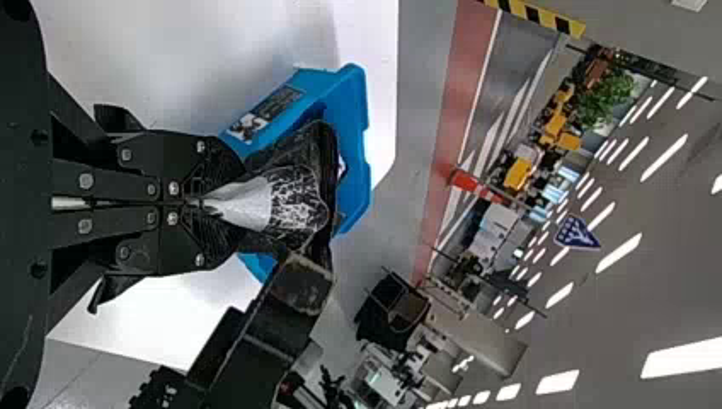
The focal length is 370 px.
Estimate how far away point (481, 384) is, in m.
7.53
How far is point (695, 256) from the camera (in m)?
3.70
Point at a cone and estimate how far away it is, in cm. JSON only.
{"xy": [464, 179], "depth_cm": 500.3}
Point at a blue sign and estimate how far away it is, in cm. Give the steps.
Position in the image: (578, 232)
Edge pixels: (557, 232), (591, 232)
Size in pixels = 591 − 557 = 34 px
True size ≈ 38.9 cm
Depth = focal length × true size / size in pixels = 370 × 38.9 / 34 = 423.3 cm
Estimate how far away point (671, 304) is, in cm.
357.2
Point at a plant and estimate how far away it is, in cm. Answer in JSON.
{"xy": [605, 97], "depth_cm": 922.7}
